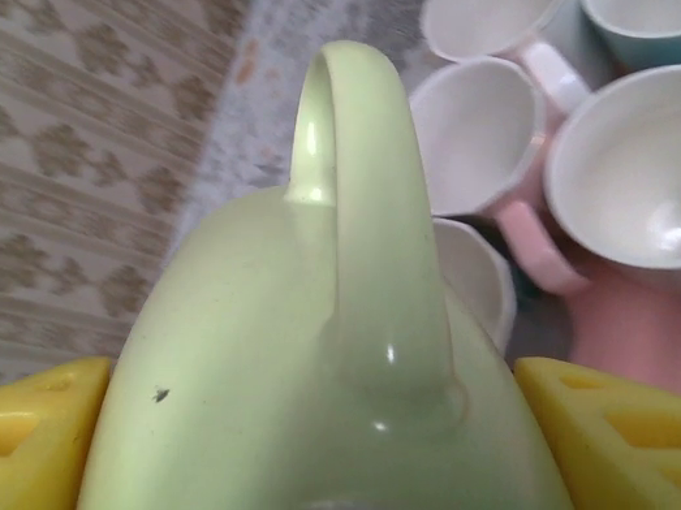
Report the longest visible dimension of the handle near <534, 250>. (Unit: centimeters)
Estimated 4.5 cm.
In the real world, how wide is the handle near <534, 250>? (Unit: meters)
roughly 0.016 m
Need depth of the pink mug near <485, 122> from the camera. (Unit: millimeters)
I'd say 274 mm.
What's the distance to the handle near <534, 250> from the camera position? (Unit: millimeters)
210 mm.
